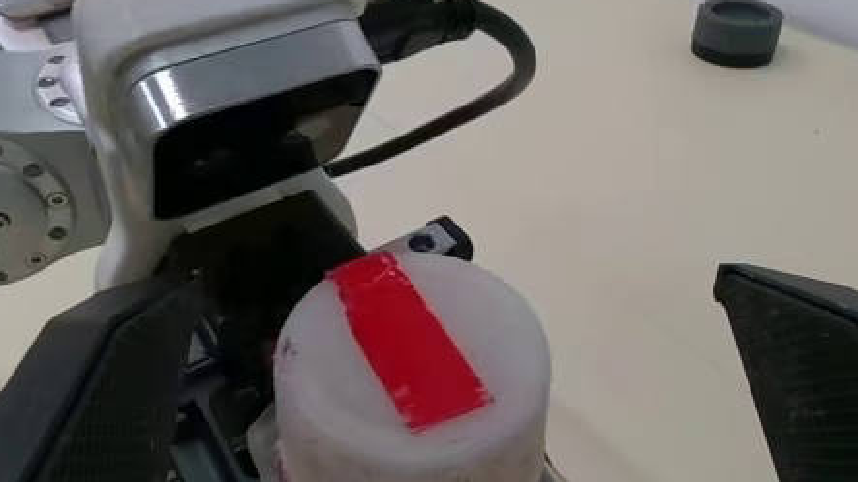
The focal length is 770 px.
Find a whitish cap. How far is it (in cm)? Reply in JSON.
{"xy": [411, 368], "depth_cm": 10.9}
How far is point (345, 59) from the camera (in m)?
0.130
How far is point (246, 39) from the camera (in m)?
0.127
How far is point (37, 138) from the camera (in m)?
0.213
